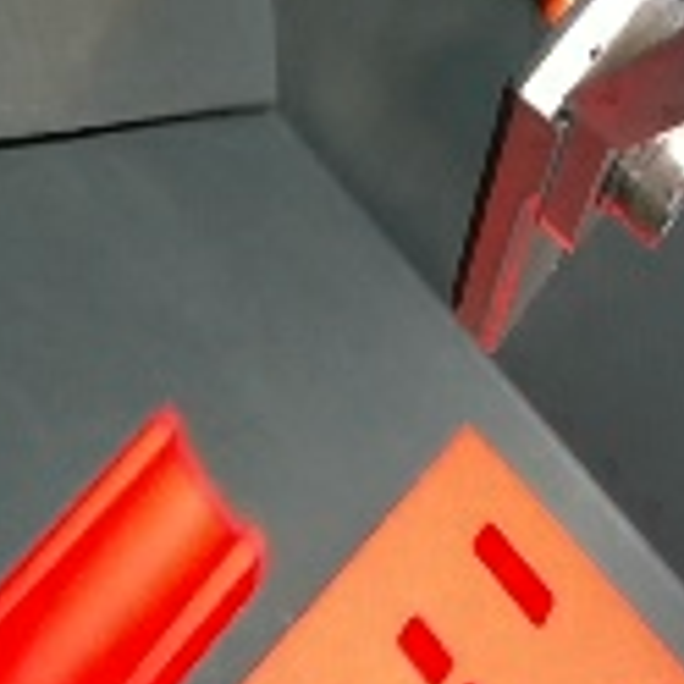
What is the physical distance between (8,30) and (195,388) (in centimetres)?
17.7

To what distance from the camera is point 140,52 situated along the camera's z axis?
51.5 centimetres

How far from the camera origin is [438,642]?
32.7 centimetres

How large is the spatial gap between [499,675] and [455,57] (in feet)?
1.134

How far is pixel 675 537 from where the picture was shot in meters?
0.548

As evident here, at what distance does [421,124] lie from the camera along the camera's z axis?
23.44 inches

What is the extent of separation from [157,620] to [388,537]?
0.481ft

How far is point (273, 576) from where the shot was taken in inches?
14.58

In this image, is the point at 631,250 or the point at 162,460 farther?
the point at 631,250

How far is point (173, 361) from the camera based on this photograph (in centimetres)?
41.4

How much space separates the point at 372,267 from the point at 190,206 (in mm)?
134

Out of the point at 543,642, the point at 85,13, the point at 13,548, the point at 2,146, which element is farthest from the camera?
the point at 85,13

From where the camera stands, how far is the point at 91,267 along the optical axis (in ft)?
1.376

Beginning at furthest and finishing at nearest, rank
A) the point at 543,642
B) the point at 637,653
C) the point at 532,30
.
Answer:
the point at 532,30 → the point at 637,653 → the point at 543,642

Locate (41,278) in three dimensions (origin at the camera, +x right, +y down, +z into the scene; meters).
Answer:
(-0.142, -0.022, 0.395)

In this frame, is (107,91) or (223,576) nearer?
(223,576)

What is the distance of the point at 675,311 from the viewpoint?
543 millimetres

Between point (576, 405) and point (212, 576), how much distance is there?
1.323 feet

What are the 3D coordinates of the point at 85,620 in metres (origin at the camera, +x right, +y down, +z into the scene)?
(-0.062, 0.051, 0.208)

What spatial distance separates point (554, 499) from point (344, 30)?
279mm

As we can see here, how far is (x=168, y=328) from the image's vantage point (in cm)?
42.4

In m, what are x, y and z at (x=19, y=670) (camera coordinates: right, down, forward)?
(-0.076, 0.058, 0.201)

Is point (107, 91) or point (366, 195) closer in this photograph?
point (107, 91)
